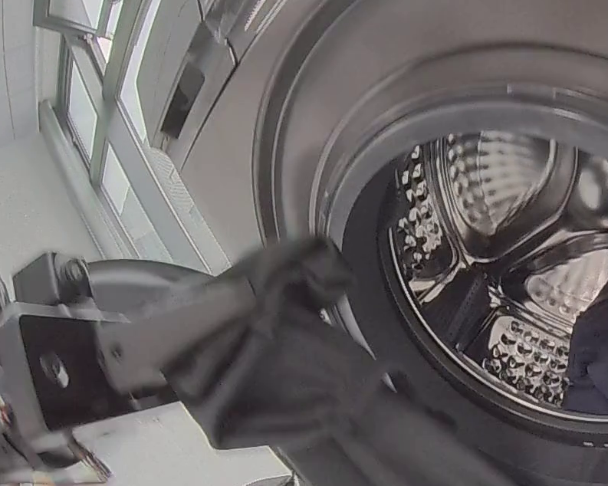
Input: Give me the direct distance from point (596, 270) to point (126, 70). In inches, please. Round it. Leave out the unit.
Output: 106
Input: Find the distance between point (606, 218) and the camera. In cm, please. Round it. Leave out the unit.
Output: 37
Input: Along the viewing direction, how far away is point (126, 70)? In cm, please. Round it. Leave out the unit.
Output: 241
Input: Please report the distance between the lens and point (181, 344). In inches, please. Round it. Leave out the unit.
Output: 7
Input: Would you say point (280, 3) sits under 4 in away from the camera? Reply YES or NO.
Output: NO
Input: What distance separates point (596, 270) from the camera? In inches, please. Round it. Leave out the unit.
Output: 16
